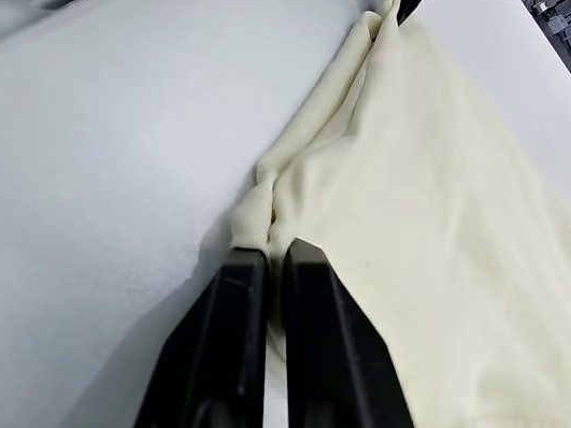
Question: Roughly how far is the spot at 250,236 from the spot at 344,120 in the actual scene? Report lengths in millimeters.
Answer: 85 millimeters

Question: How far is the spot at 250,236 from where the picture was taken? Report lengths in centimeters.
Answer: 8.9 centimeters

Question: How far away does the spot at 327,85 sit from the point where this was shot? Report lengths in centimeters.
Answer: 15.9 centimeters

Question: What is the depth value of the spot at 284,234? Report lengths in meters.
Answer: 0.095 meters

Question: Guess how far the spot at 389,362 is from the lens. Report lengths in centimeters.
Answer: 6.9 centimeters

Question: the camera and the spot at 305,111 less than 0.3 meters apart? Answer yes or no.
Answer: yes

